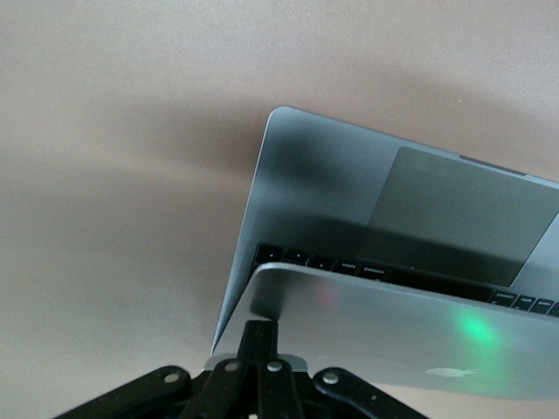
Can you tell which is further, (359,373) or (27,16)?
(359,373)

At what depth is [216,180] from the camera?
219 mm

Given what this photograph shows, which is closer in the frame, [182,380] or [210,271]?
[182,380]

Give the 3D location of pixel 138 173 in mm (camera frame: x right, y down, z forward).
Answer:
(-91, -25, 213)

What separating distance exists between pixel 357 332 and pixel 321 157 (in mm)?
108

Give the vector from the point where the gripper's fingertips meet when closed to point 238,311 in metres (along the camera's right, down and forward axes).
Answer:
(-0.014, -0.009, 0.019)

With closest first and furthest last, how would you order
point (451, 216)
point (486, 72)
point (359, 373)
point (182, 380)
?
point (182, 380) → point (486, 72) → point (451, 216) → point (359, 373)

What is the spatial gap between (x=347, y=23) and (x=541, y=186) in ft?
0.576

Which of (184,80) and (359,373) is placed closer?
(184,80)

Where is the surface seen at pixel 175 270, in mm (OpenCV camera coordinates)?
(-78, 41, 245)

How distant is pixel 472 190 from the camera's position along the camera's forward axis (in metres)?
0.231

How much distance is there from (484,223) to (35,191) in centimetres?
30.4

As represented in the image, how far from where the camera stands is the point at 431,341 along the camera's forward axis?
213 mm

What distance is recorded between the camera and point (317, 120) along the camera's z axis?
0.667 feet

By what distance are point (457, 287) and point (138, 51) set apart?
0.902ft

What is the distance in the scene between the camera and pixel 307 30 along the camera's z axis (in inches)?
7.32

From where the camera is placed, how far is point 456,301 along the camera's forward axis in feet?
0.567

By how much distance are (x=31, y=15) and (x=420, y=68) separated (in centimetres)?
21.3

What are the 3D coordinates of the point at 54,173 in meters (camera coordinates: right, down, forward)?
(-0.142, -0.025, 0.209)

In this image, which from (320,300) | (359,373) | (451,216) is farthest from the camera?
(359,373)

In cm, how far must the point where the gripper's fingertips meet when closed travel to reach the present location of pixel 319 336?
5.1

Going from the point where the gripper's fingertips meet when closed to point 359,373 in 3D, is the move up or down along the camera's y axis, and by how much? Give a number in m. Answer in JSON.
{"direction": "down", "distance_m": 0.063}

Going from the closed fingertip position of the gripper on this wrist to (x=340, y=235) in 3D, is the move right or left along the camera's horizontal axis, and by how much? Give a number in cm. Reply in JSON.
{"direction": "right", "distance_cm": 5.1}

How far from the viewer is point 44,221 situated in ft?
0.726

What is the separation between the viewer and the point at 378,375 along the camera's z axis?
0.881 feet

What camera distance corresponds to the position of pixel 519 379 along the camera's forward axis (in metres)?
0.274

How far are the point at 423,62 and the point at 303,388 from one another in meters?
0.187
